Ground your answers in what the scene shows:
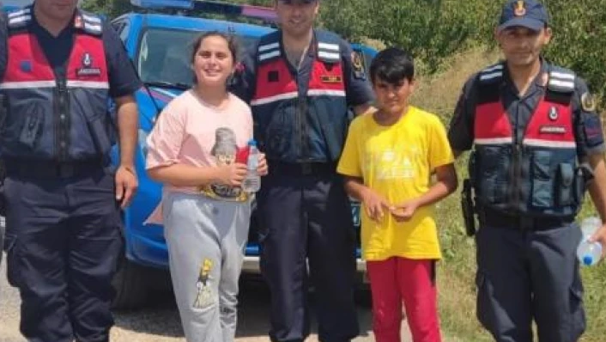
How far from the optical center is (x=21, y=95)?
3.45 m

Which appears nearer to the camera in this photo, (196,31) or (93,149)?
(93,149)

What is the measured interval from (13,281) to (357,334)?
5.31 feet

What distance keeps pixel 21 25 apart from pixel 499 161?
2.14m

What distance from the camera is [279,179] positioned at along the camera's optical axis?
147 inches

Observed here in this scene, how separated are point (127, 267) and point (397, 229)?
1967 mm

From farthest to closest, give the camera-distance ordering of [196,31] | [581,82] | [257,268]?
[196,31] → [257,268] → [581,82]

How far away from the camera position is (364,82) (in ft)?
12.6

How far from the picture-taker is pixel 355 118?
12.3 ft

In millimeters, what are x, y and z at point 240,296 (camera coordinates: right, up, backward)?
(-426, -857, -5521)

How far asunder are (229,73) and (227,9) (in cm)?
274

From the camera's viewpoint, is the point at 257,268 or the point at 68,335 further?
the point at 257,268

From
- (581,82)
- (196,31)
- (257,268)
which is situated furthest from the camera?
(196,31)

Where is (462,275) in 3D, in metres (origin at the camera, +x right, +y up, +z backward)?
(1.12, -0.74, -5.80)

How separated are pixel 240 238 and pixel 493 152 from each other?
116 cm

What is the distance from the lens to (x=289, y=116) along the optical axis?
12.1 ft

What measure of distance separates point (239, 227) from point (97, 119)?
80 centimetres

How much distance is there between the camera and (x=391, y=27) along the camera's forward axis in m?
15.6

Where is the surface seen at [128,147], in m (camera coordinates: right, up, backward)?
(-0.82, 0.11, -3.75)

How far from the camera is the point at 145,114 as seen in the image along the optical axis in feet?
15.3

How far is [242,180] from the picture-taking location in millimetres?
3448

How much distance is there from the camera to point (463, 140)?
3595 mm
